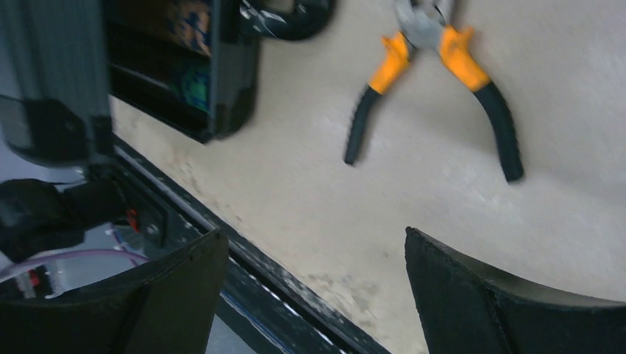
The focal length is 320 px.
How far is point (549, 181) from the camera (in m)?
0.181
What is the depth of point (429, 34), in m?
0.180
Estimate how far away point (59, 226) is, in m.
0.373
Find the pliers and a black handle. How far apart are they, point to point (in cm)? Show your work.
Pliers: pixel (427, 32), depth ≈ 18.0 cm
Black handle: pixel (489, 97), depth ≈ 17.2 cm
Offset in the image plane ≈ 5.0 cm
Depth offset = 18.0 - 17.2 = 0.8 cm
Total distance = sqrt(offset in the image plane^2 + depth offset^2) = sqrt(5.0^2 + 0.8^2) = 5.1 cm
